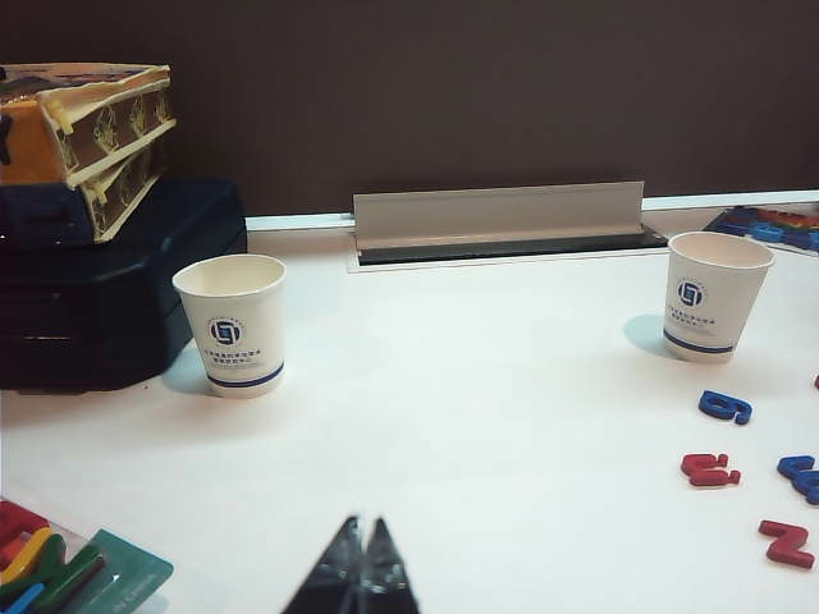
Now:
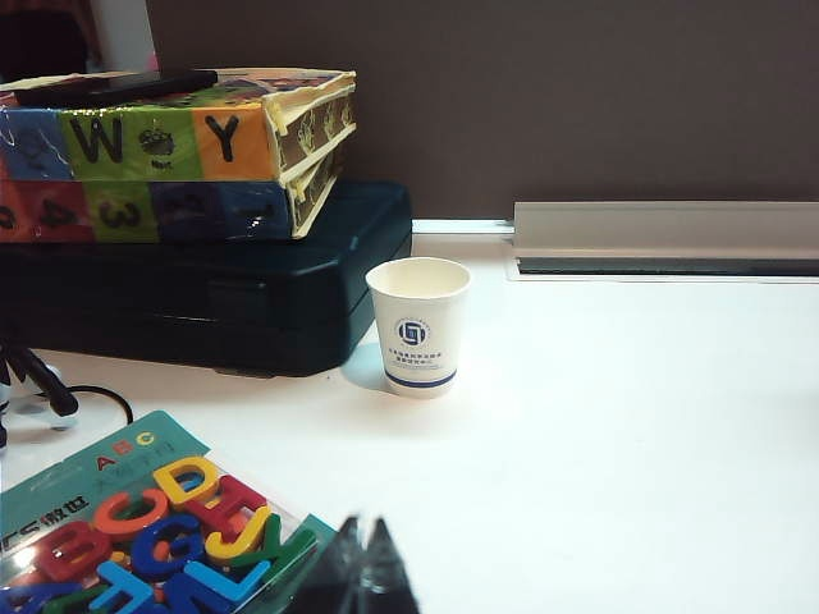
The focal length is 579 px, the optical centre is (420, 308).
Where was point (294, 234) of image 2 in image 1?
[97, 239]
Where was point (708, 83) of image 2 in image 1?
[521, 76]
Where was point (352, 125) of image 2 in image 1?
[171, 121]
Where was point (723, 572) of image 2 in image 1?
[515, 525]
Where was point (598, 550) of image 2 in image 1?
[404, 522]
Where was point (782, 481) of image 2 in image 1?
[575, 436]
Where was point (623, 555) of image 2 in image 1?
[428, 523]
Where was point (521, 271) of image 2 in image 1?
[361, 263]
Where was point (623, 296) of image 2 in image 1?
[456, 279]
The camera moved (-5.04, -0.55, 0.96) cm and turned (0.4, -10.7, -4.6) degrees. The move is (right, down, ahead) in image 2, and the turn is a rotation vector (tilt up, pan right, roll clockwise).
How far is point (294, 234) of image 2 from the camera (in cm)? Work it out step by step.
Match in image 1: (97, 239)
Lens distortion: small
Without the rotation = (97, 239) rotated by (-0.4, 10.7, 4.6) degrees = (233, 229)
Shift in x = 233 - 294 = -61 px
Pixels from centre = 233 - 420 = -187 px
Depth = (focal length × move right - pixels from centre × move ahead) / shift = (579 × (-5.04) - (-187) × 0.96) / (-61) = (-2918.16 - (-179.52)) / (-61) = -2738.64 / (-61) = 44.9 cm
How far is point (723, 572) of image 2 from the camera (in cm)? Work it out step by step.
Match in image 1: (515, 525)
Lens distortion: small
Without the rotation = (515, 525) rotated by (-0.4, 10.7, 4.6) degrees = (612, 552)
Shift in x = 612 - 723 = -111 px
Pixels from centre = 612 - 420 = 192 px
Depth = (focal length × move right - pixels from centre × move ahead) / shift = (579 × (-5.04) - 192 × 0.96) / (-111) = (-2918.16 - 184.32) / (-111) = -3102.48 / (-111) = 28.0 cm
